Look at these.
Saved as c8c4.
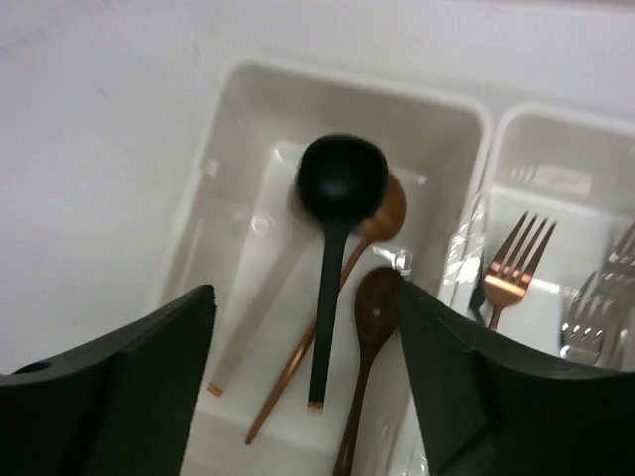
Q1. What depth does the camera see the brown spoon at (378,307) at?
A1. 25.8 cm

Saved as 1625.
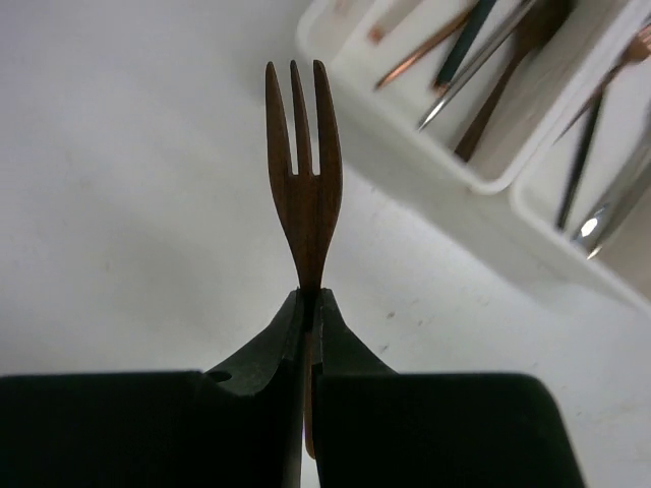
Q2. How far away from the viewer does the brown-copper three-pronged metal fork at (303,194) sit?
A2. 13.0 cm

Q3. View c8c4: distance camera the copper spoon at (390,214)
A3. 26.2 cm

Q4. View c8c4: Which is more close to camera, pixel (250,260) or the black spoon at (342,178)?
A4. The black spoon at (342,178)

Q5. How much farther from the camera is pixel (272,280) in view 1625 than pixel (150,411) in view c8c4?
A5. 21.3 cm

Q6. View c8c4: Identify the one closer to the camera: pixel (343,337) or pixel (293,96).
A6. Pixel (293,96)

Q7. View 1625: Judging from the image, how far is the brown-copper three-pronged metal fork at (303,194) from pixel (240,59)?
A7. 20.8 cm

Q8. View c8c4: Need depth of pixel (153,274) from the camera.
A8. 30.2 cm

